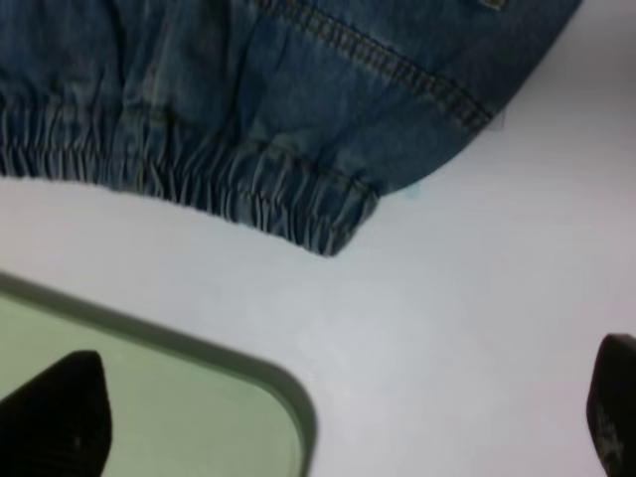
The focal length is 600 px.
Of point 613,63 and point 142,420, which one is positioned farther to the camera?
point 142,420

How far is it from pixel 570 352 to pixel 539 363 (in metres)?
0.01

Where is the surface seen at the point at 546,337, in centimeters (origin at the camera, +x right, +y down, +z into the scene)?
(10.6, 4.6, 28.7)

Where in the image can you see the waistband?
[298, 213]

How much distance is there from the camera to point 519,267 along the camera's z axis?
28.8cm

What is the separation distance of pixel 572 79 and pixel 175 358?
0.859 feet

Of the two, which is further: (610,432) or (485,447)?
(485,447)

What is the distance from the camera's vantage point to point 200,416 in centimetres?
35.7

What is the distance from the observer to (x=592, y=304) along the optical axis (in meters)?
0.28

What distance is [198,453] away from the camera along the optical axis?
1.181 ft

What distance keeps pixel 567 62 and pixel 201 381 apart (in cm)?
25.7

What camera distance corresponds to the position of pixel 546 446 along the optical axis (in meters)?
0.29

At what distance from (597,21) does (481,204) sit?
92 millimetres

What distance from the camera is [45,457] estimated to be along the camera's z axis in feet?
0.34

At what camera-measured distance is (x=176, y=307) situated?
370 mm

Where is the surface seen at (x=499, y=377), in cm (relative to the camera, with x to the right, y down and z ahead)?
(8.7, 6.7, 29.8)

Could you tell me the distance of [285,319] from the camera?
343 millimetres

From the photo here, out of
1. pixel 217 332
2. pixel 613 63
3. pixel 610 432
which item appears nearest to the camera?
pixel 610 432
